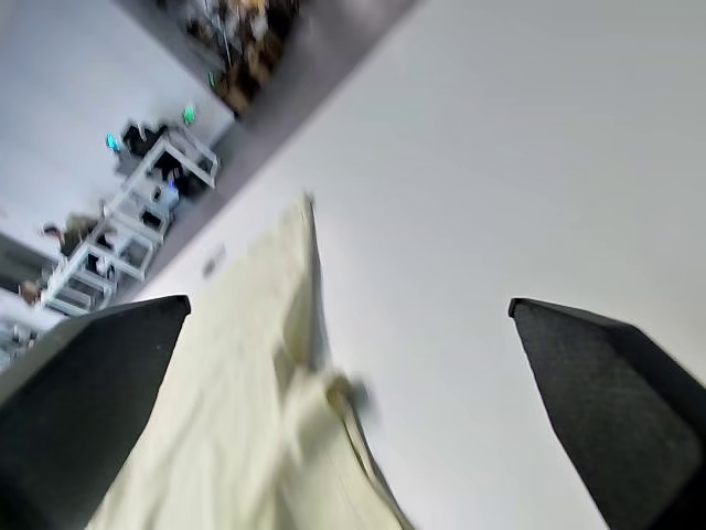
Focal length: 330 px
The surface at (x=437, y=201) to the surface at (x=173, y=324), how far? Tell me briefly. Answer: Roughly 23.2 centimetres in a straight line.
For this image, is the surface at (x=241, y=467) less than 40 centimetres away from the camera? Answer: yes
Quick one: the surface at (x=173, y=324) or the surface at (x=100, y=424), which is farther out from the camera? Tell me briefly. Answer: That would be the surface at (x=173, y=324).
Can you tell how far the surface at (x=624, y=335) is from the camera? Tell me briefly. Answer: It's 6.2 centimetres away.
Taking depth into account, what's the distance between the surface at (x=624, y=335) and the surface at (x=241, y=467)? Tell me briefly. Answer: They're about 29.0 centimetres apart.
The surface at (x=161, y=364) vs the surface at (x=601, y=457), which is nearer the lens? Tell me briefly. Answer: The surface at (x=601, y=457).
